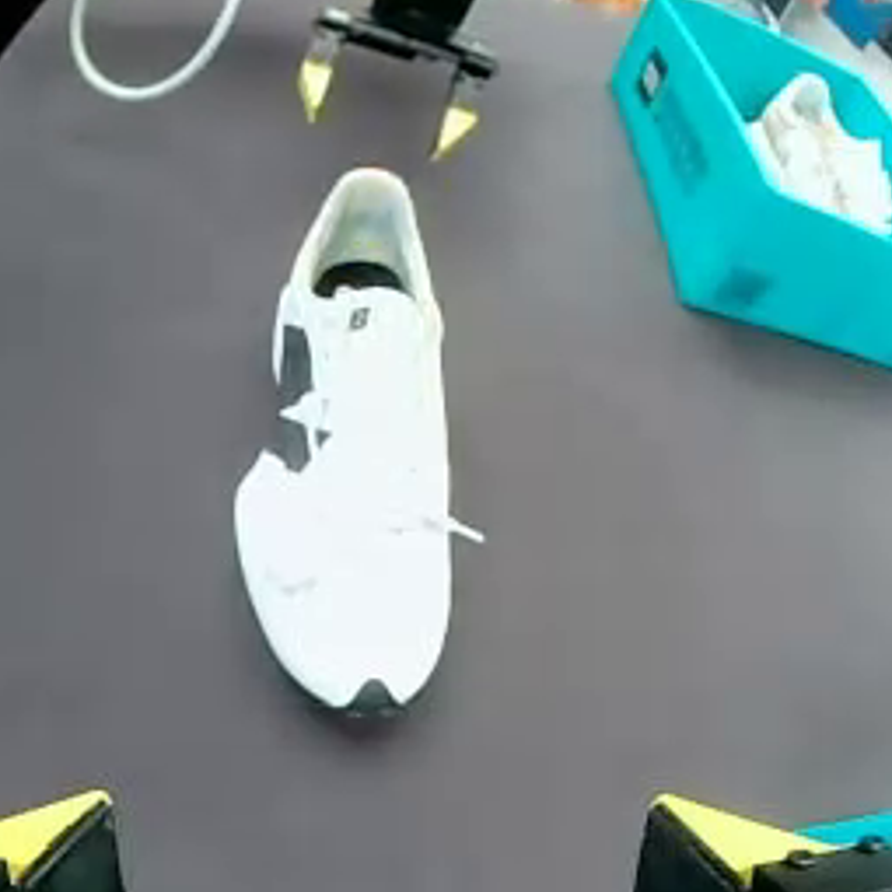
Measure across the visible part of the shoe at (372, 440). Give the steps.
True size: about 10.1 cm
Opposite edges: (255, 460), (445, 429)
Size in the image = sqrt((445 - 255)^2 + (460 - 429)^2) = 193 px
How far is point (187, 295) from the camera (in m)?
0.463
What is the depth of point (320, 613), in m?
0.337
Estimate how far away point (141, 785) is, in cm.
34.2
